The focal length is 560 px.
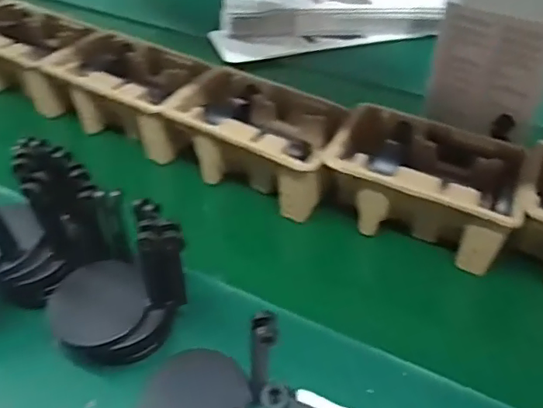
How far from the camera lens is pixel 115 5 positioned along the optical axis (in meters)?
1.810

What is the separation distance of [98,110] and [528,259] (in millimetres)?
636

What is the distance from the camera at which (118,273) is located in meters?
0.586

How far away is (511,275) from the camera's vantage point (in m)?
0.732

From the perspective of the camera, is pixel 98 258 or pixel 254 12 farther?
pixel 254 12

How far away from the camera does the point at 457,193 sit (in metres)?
0.620

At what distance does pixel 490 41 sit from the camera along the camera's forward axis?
71.6 cm

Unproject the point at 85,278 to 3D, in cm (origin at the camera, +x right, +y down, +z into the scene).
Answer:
(-19.0, 7.4, 57.9)

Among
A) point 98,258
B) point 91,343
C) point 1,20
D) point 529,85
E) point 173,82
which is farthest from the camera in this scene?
point 1,20

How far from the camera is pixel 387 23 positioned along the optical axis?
3.464ft

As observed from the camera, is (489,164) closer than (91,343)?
No

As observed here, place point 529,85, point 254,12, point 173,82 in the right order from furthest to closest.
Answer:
1. point 254,12
2. point 173,82
3. point 529,85

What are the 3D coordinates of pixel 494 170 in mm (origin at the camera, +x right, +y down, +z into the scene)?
(264, -41, 655)

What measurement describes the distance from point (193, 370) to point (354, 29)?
767 millimetres

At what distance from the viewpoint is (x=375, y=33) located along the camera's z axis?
106.4 cm

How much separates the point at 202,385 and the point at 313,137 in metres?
0.344

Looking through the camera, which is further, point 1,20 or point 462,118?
point 1,20

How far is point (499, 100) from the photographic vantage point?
2.499 ft

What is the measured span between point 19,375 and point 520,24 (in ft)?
2.396

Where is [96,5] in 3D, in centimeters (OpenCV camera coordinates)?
(-58.1, -65.9, 180.1)

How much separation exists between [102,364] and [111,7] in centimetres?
153.1

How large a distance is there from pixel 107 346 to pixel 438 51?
55.6cm

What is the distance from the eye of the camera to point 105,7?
1.808 metres
